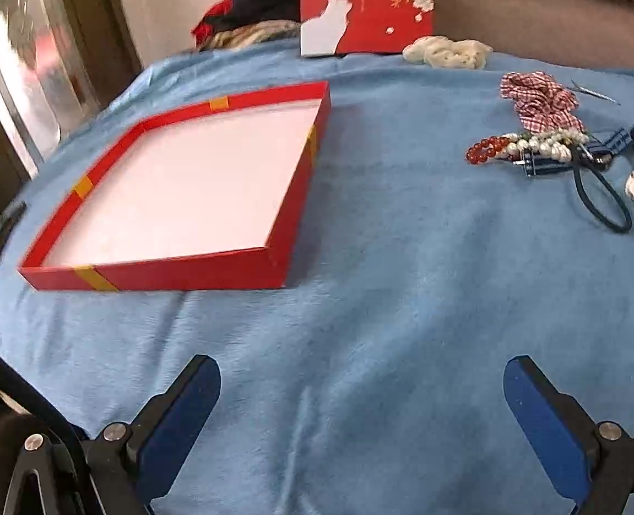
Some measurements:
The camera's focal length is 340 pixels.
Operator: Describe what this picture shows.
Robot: Two gripper jaws reach over a blue cloth holding an open shallow box, with hair accessories and beaded items nearby.
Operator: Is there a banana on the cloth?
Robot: No, there isn't
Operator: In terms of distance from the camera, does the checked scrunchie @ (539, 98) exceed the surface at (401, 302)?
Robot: yes
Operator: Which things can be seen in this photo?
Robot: Open box, scrunchies, beaded items, black loop, blue cloth, gripper jaws
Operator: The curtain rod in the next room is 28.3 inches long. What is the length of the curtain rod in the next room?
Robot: 28.3 inches
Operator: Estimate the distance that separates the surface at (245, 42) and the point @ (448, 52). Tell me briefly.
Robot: Just about 490 mm.
